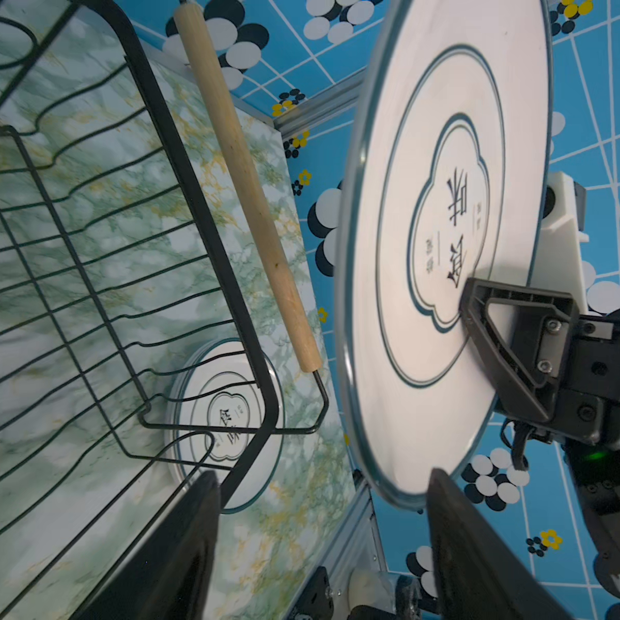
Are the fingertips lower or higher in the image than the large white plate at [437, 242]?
lower
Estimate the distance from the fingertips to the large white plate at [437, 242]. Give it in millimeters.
90 millimeters
